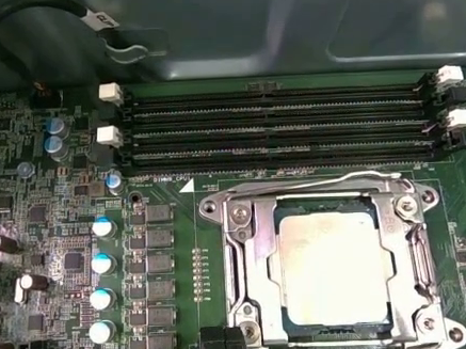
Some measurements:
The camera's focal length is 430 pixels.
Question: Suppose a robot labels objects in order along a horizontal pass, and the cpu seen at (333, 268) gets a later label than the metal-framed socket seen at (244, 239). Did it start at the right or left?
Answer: Left

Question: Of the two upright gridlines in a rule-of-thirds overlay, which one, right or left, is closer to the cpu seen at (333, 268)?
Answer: Right

